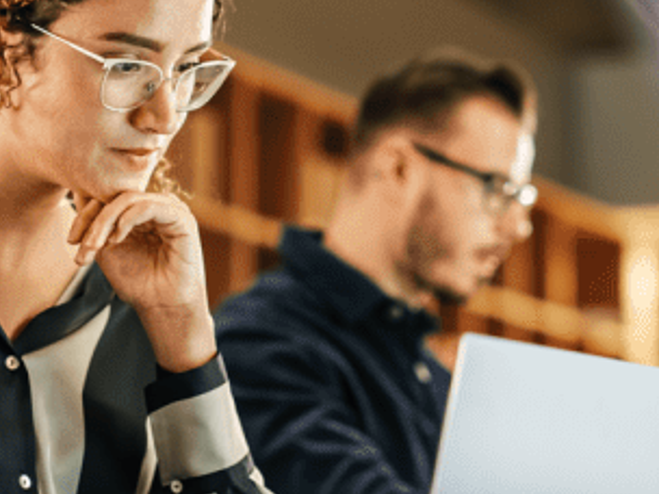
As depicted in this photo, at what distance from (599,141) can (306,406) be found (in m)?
5.30

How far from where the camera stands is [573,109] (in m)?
6.97

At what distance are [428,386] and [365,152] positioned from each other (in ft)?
1.24

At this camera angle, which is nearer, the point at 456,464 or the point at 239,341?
the point at 456,464

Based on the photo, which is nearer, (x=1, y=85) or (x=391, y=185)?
(x=1, y=85)

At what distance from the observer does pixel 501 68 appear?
2289 mm

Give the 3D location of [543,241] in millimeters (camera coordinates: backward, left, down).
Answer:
(-5616, -747, -19)

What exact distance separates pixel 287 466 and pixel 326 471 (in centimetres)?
4

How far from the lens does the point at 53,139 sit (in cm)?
119

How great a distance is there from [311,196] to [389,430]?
6.29 ft

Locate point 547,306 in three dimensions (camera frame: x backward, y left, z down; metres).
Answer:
(-5.22, -0.71, 0.20)

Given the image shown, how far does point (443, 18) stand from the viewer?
219 inches

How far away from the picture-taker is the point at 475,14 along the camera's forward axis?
606cm

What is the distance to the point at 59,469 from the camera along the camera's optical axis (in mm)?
1202

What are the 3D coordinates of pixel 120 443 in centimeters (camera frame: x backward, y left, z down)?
(-124, 17, 16)

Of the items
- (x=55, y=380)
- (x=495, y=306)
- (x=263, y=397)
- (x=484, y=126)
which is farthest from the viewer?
(x=495, y=306)

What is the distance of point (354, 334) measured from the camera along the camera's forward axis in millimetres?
2040

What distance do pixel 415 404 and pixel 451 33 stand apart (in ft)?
11.9

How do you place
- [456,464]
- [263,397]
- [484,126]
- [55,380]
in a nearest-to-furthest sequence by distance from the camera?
1. [456,464]
2. [55,380]
3. [263,397]
4. [484,126]

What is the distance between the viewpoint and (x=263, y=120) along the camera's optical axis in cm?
394

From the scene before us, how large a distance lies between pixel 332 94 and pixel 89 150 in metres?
2.93

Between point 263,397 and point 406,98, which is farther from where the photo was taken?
point 406,98

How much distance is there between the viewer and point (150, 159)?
48.1 inches
